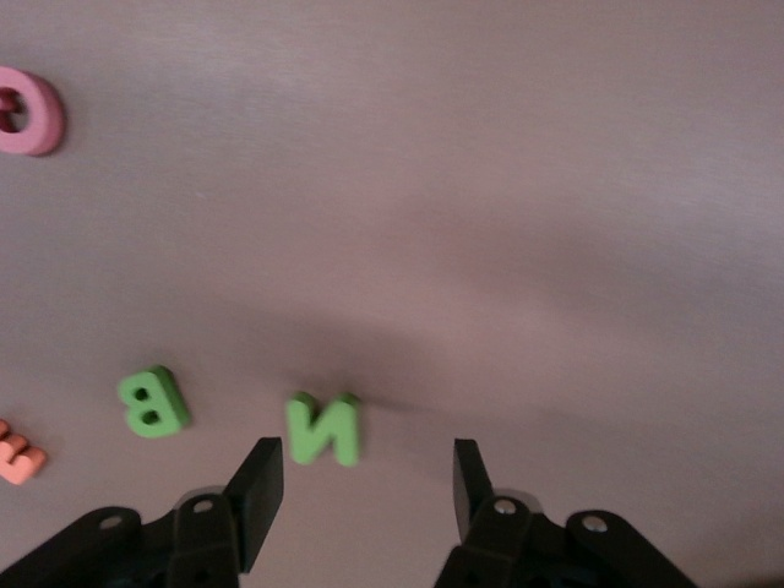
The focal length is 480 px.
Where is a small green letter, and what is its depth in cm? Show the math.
Location: (156, 413)
Endpoints: (139, 372), (164, 435)
Span in the image = √((164 − 139)² + (435 − 372)²) = 68 px
Actual span ≈ 3.1 cm
Depth = focal length × actual span ÷ span in the image = 480 × 3.1 ÷ 68 = 21.9 cm
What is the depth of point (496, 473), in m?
0.213
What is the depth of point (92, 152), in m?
0.195
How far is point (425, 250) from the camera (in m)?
0.190
